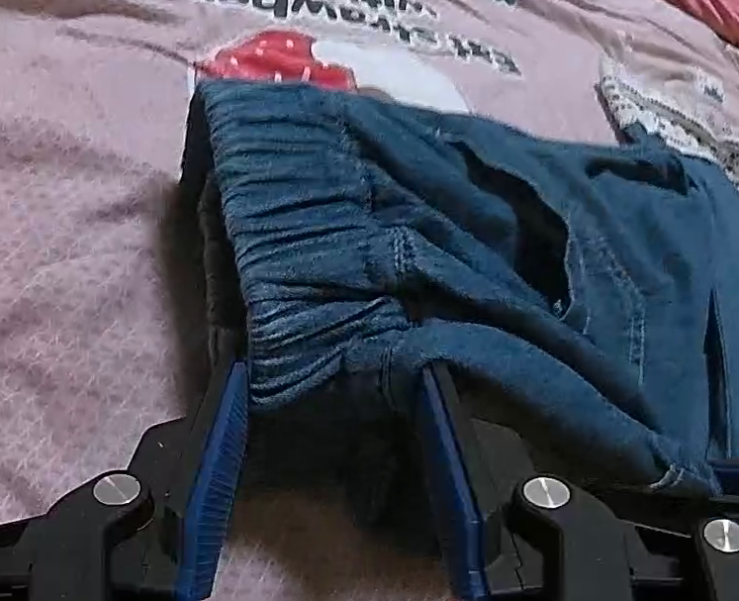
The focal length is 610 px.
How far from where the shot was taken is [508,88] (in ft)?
1.148

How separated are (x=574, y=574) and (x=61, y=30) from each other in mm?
263

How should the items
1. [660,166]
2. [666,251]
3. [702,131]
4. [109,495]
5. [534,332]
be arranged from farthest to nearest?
1. [702,131]
2. [660,166]
3. [666,251]
4. [534,332]
5. [109,495]

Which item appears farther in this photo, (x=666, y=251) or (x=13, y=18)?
(x=666, y=251)

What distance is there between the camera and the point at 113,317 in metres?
0.155

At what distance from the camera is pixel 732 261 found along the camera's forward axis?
0.295 m

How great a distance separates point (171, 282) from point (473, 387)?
0.092 metres

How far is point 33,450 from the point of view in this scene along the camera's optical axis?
131 millimetres

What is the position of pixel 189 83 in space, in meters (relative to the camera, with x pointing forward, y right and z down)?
(0.234, -0.074, -0.089)

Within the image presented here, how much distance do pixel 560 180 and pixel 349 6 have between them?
0.572ft

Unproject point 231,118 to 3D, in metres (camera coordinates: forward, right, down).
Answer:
(0.145, -0.034, -0.045)

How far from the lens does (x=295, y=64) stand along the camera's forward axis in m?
0.275

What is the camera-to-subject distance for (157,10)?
0.255 meters

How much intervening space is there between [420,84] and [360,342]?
0.224 m

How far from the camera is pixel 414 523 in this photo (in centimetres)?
15.8

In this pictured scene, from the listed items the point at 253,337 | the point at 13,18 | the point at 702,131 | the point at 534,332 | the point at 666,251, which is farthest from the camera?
the point at 702,131

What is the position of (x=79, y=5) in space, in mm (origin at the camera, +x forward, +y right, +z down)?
(232, -132, -133)

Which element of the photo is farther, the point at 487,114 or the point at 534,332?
the point at 487,114

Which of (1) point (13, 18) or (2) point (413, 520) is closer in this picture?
(2) point (413, 520)

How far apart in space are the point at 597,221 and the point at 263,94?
162mm

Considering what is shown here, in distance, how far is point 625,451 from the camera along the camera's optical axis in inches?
5.77

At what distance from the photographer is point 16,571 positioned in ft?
0.208

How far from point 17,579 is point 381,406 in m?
0.077
